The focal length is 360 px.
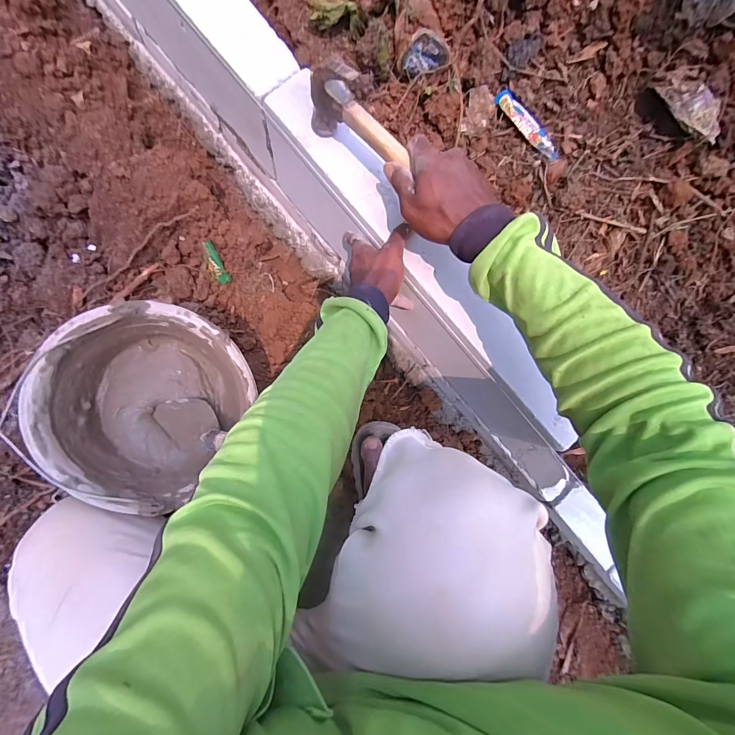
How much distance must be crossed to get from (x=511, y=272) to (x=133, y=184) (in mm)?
577

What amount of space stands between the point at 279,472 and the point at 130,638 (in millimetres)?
115

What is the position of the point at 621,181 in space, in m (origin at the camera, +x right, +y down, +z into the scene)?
(0.400, -0.294, 0.569)

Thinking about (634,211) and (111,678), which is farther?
(634,211)

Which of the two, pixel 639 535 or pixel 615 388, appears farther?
pixel 615 388

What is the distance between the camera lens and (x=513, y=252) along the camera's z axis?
1.048 feet

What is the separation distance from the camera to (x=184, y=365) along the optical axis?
522 millimetres

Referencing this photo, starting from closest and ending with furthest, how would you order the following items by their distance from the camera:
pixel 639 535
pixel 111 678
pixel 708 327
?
pixel 111 678 < pixel 639 535 < pixel 708 327

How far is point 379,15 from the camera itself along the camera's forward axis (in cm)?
55.7

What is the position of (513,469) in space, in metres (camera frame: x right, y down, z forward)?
(0.299, 0.209, 0.738)

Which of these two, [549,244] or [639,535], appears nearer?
[639,535]

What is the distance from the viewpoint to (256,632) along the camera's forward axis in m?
0.187

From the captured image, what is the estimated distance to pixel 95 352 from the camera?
0.467 meters

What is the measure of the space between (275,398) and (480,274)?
22.1cm

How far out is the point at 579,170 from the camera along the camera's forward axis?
58.0 cm

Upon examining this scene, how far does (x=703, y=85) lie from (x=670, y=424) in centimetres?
57.0

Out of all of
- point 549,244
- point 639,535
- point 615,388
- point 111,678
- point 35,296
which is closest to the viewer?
point 111,678

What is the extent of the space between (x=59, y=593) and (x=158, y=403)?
24.6 cm

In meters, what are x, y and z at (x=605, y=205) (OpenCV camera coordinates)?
(0.378, -0.256, 0.572)

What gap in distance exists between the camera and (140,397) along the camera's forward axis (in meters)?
0.518

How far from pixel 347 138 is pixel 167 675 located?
53.0 cm

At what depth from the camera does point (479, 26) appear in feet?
1.848

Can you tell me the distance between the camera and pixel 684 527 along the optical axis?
217mm
